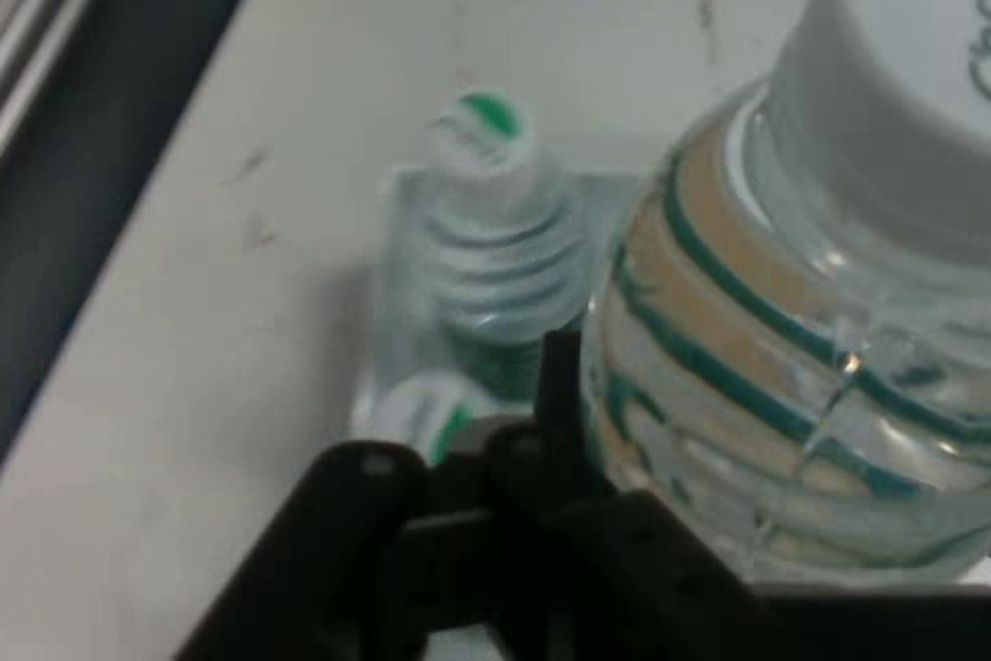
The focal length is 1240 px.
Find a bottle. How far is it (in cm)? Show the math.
Position in the image: (504, 257)
Endpoints: (418, 244), (589, 244)
Size in the image = 589 − 418 = 171 px
Actual size ≈ 5.7 cm
Distance from the camera = focal length × actual size / size in the image = 1240 × 5.7 / 171 = 41.3 cm
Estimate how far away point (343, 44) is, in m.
0.586
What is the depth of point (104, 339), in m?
0.523
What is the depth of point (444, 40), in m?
0.587
